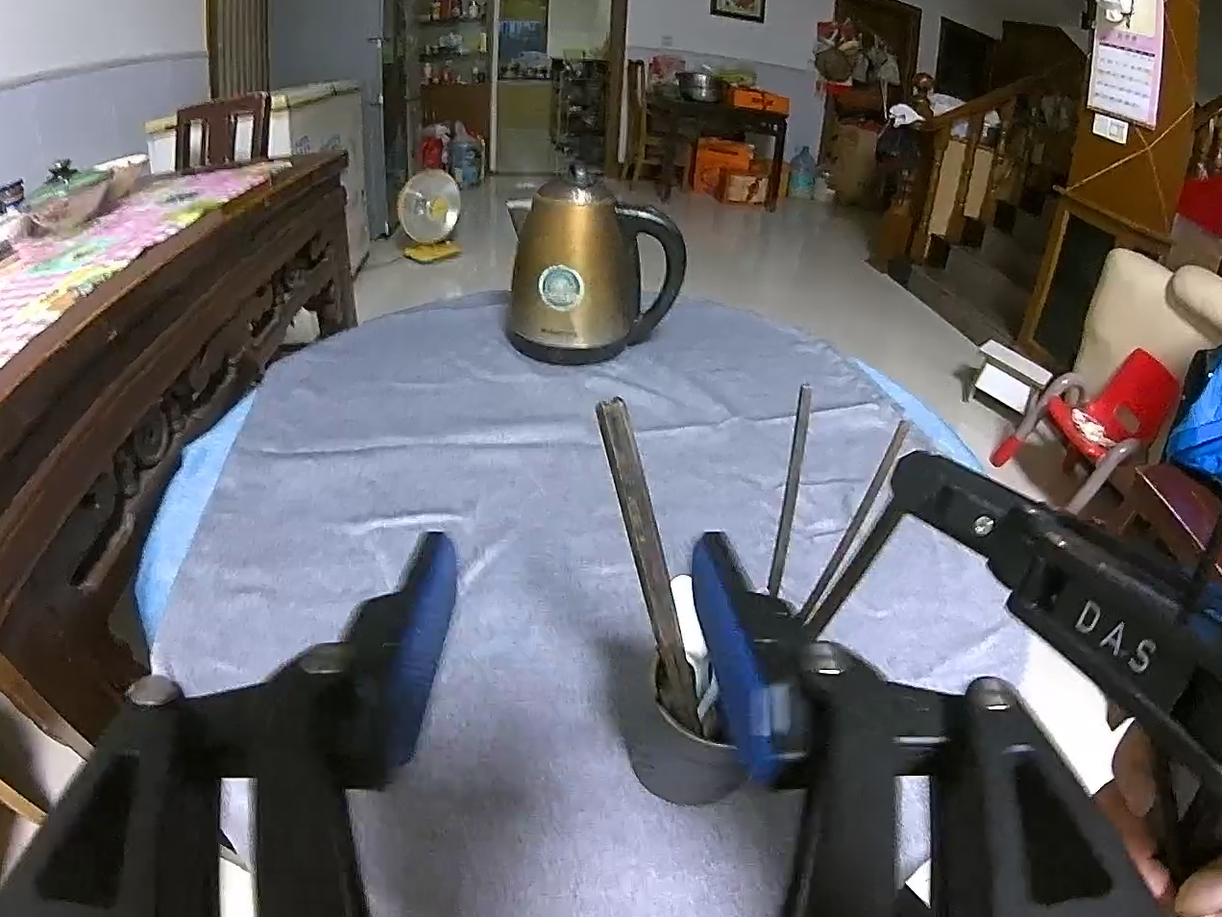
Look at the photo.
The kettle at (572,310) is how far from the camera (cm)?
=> I'd say 68.9 cm.
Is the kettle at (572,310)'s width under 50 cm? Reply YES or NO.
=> YES
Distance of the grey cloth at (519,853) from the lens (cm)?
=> About 25.8 cm.
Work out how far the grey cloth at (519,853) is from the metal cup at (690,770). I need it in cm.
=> 11.1 cm
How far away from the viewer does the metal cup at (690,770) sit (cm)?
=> About 25.6 cm.
